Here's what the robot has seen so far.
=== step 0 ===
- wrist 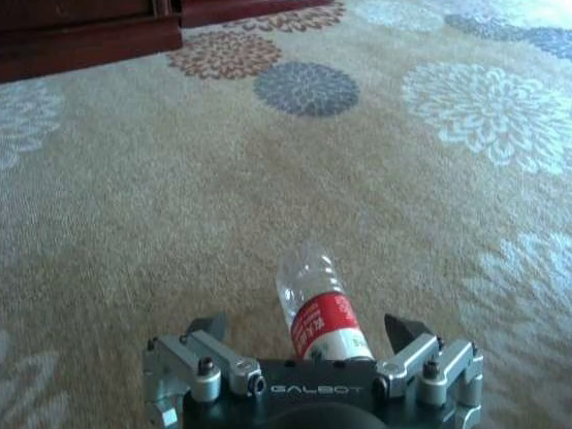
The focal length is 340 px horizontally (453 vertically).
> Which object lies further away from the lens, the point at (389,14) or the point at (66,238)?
the point at (389,14)
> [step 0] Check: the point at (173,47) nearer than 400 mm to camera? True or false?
false
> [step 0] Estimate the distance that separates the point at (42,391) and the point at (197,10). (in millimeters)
912 mm
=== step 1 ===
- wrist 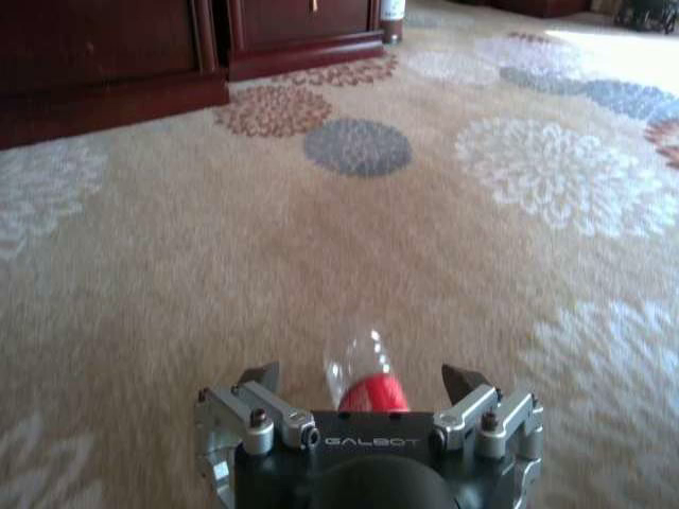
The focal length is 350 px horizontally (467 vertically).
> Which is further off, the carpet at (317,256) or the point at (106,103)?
the point at (106,103)
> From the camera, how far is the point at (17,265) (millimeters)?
468 mm
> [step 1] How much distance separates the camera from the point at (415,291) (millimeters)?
478 mm
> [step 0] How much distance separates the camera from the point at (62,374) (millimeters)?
319 mm
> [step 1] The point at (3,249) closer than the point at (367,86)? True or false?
true
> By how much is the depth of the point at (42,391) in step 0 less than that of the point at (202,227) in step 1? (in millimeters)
237 mm
